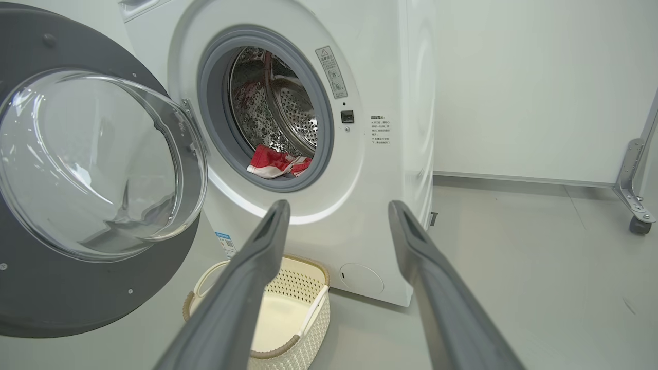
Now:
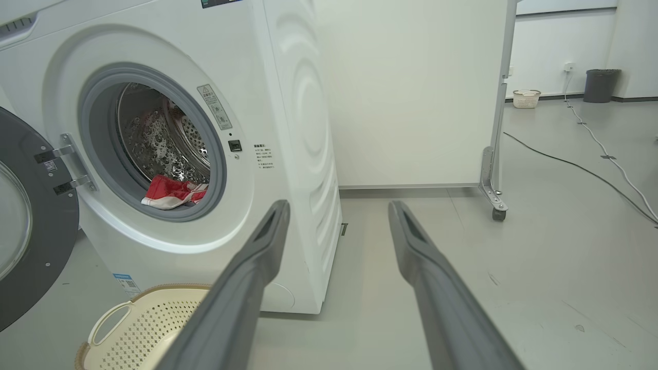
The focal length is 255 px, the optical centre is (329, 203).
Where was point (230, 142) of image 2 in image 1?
[343, 112]
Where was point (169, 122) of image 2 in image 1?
[269, 94]
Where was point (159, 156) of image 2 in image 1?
[259, 127]
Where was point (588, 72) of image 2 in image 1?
out of view
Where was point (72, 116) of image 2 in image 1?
[193, 82]
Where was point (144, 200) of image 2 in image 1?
[249, 168]
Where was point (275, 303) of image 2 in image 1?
[363, 286]
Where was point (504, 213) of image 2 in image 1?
[648, 225]
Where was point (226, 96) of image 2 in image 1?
[349, 59]
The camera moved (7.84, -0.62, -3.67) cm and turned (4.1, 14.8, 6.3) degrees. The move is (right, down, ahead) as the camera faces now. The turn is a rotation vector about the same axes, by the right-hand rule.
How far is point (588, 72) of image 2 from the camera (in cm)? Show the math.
Same point in image 1: out of view, so can't triangulate
Depth ≈ 235.1 cm
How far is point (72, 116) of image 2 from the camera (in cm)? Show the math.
Same point in image 1: (193, 82)
Lens distortion: too large to triangulate
Depth ≈ 51.7 cm
